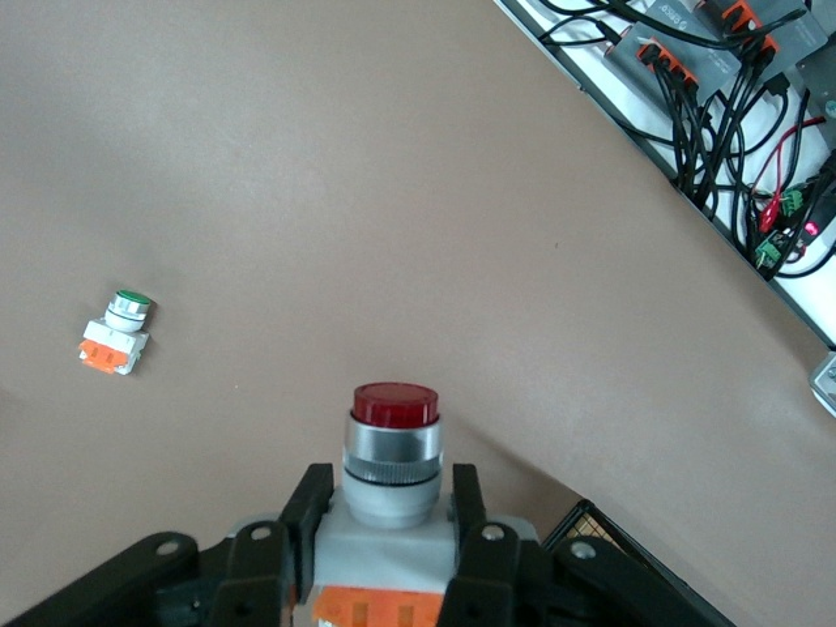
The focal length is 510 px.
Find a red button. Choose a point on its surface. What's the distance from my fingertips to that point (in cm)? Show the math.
Where the fingertips would meet: at (390, 510), depth ~ 16.4 cm
Red button: at (389, 405), depth ~ 13.5 cm
Forward = object depth - fingertip depth = 13.5 - 16.4 = -2.9 cm
Right of the fingertips ~ 0.2 cm
Down from the fingertips ~ -3.9 cm
Straight-line distance = sqrt(forward**2 + right**2 + down**2) = sqrt((-2.9)**2 + 0.2**2 + (-3.9)**2) = 4.9 cm
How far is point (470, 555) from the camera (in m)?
0.107
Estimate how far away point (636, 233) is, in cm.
47.5
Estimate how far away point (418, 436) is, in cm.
13.4
